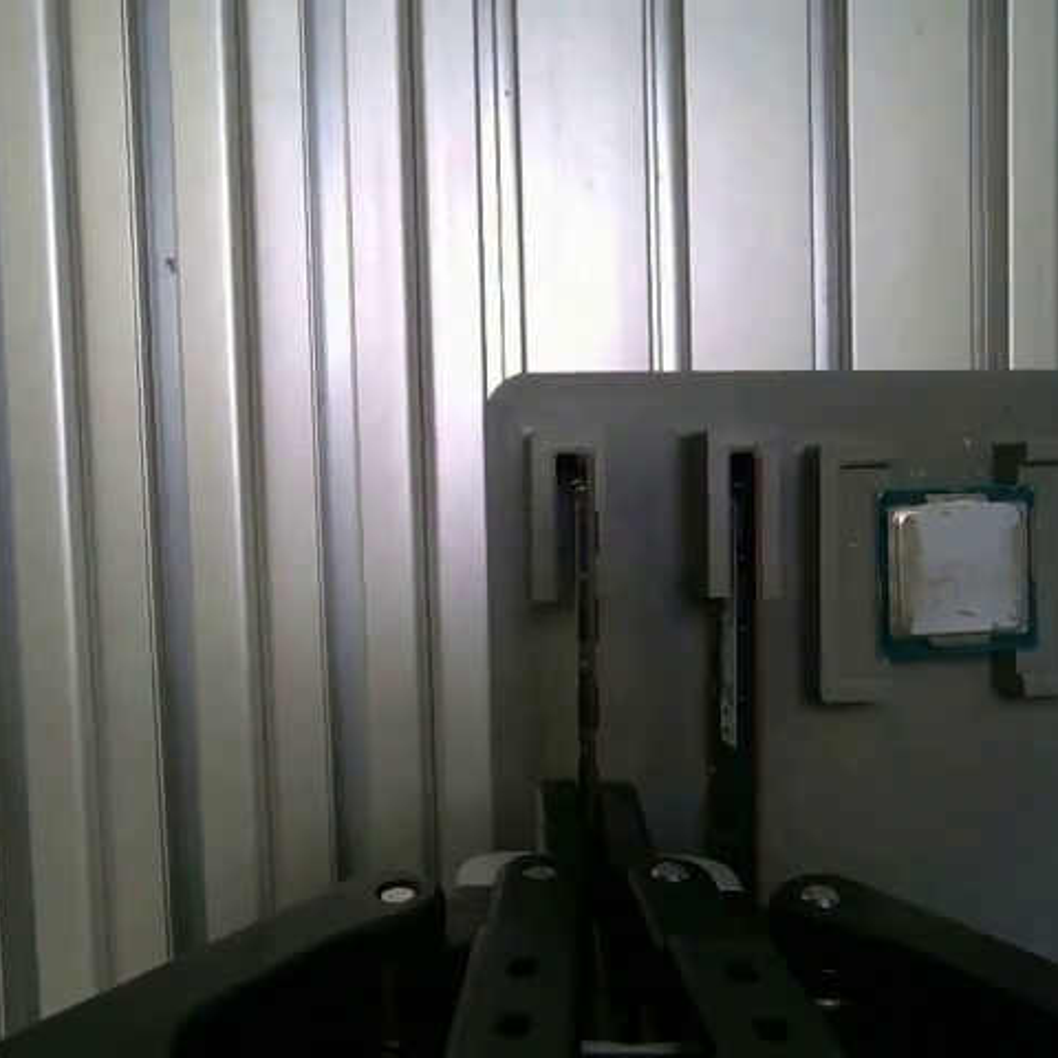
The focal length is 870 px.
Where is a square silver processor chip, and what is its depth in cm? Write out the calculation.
Location: (959, 578)
Edge pixels: (957, 494), (957, 640)
Span in the image = 640 - 494 = 146 px
Physical span ≈ 3.2 cm
Depth = focal length × physical span / span in the image = 870 × 3.2 / 146 = 19.1 cm
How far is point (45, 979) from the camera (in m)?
0.203
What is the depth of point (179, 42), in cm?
19.6
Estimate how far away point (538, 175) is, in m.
0.201
